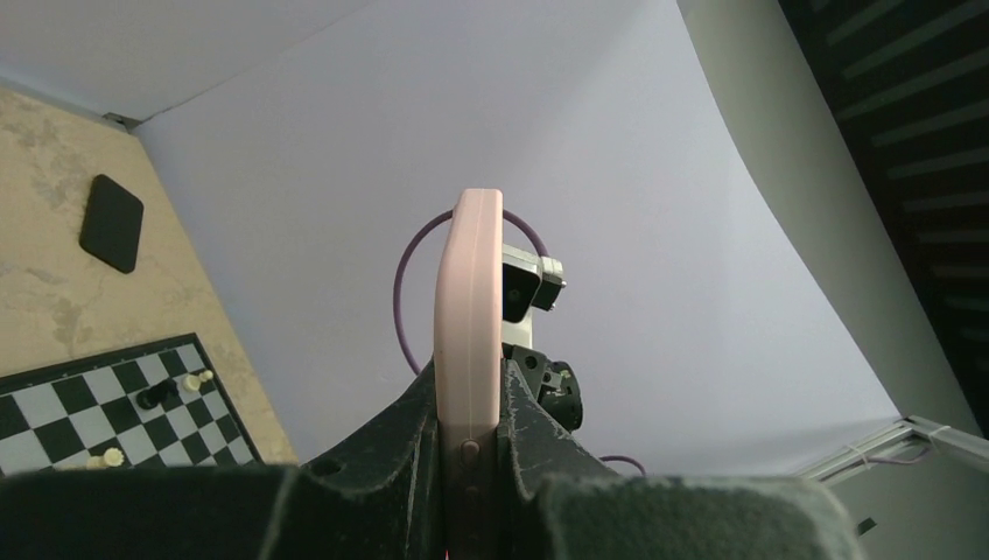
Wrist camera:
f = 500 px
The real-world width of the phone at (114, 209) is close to 71 mm.
